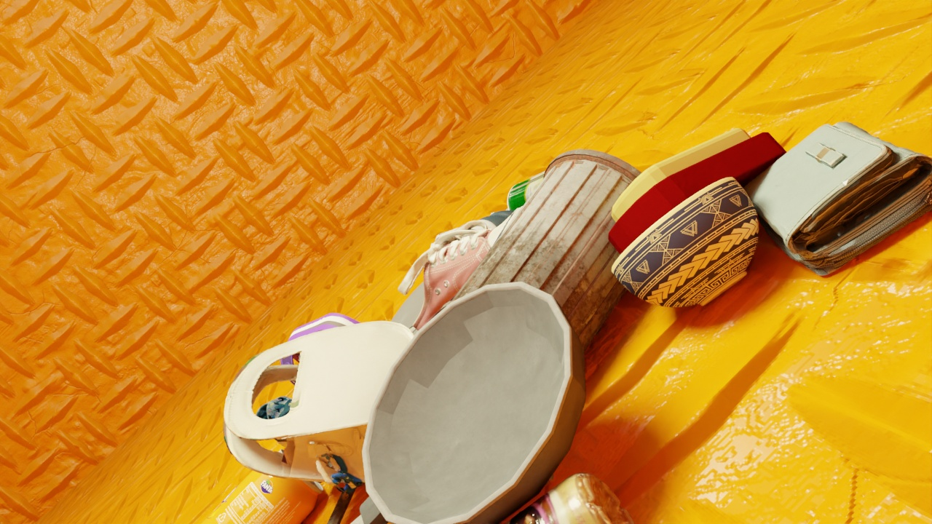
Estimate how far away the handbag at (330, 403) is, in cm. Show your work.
Edge pixels: (231, 453), (413, 332)
Real size parallel to the image plane: about 22.6 cm
Size in pixels = sqrt((413 - 231)^2 + (453 - 332)^2) = 219 px
Focal length: about 670 px
Distance = focal length * real size / size in pixels = 670 * 22.6 / 219 = 69.1 cm
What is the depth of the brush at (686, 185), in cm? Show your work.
Edge pixels: (608, 234), (778, 142)
Real size parallel to the image plane: about 15.8 cm
Size in pixels = sqrt((778 - 608)^2 + (234 - 142)^2) = 193 px
Distance = focal length * real size / size in pixels = 670 * 15.8 / 193 = 54.8 cm
